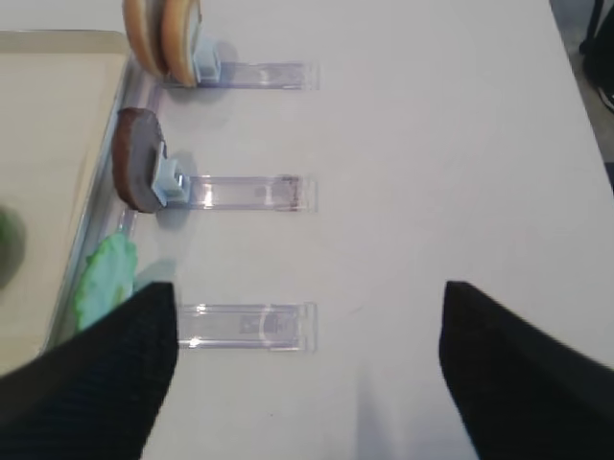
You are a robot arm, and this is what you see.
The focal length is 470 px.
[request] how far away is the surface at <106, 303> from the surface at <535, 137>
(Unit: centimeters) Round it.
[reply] about 41 cm
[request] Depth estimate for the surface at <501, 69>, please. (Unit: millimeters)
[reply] about 512 mm
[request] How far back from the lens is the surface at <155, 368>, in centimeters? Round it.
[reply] about 11 cm
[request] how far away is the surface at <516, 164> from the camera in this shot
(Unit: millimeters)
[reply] about 452 mm
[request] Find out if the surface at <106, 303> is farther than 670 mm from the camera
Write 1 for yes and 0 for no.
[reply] 0
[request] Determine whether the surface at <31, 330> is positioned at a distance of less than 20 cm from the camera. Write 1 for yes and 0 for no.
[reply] 0
